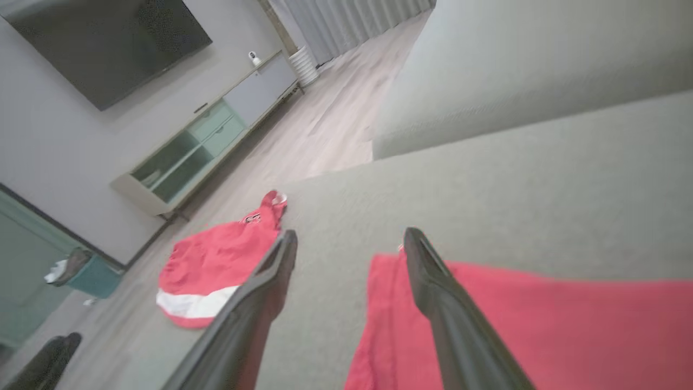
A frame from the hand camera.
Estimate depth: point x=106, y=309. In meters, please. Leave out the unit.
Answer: 1.65
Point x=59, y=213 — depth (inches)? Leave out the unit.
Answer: 63
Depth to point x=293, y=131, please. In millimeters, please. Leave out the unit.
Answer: 2194
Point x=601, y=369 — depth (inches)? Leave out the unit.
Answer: 4
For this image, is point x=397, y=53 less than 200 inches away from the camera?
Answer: Yes.
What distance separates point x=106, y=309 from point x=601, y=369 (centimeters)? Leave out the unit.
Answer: 231
